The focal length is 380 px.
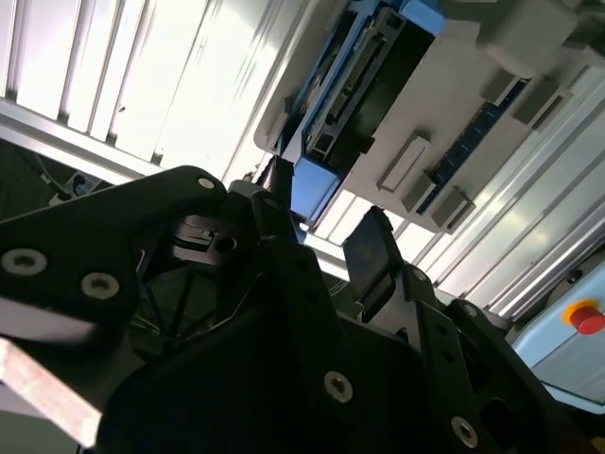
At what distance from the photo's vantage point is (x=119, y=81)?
0.978 ft

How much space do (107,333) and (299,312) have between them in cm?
3.5

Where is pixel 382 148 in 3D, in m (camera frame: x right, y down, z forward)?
(0.070, -0.065, 0.322)

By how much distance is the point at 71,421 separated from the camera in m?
0.060

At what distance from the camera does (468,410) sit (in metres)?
0.074

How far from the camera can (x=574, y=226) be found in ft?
1.263

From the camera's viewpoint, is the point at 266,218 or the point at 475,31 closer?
the point at 266,218

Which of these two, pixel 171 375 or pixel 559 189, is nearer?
pixel 171 375

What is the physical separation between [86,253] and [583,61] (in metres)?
0.339

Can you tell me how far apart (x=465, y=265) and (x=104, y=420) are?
40.9 centimetres

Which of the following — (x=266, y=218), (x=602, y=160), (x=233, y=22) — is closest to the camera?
(x=266, y=218)

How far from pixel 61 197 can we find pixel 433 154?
4.193 ft

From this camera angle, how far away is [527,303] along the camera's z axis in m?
0.441

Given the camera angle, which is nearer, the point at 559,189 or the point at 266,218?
the point at 266,218

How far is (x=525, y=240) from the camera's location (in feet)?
1.287

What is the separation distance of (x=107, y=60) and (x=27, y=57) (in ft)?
0.197

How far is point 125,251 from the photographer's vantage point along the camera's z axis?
0.074 metres

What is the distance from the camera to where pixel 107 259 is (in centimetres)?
7.1

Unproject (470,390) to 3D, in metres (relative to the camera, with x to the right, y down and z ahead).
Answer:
(0.036, 0.036, 0.080)

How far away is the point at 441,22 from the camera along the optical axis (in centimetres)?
13.5

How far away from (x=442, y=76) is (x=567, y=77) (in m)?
0.104

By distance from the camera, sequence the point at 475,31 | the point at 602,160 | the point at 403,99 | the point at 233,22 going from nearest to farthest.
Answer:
the point at 475,31 < the point at 233,22 < the point at 403,99 < the point at 602,160

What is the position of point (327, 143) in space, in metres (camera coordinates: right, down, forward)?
(0.012, -0.036, 0.168)
